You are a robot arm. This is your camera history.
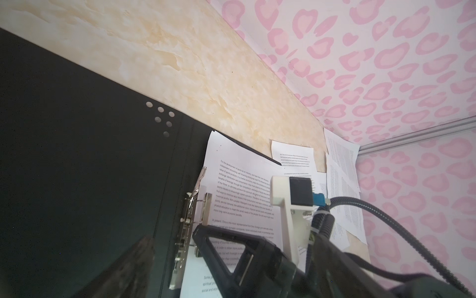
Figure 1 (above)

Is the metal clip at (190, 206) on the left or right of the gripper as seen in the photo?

left

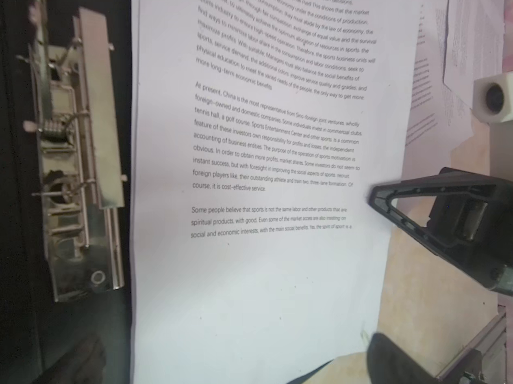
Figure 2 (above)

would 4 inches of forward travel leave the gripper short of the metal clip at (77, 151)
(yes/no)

no

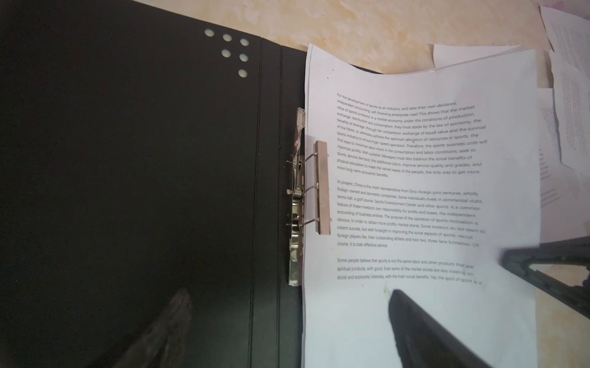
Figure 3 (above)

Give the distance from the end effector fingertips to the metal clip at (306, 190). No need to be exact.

3 inches

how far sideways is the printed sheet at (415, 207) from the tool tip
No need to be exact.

right 5 inches

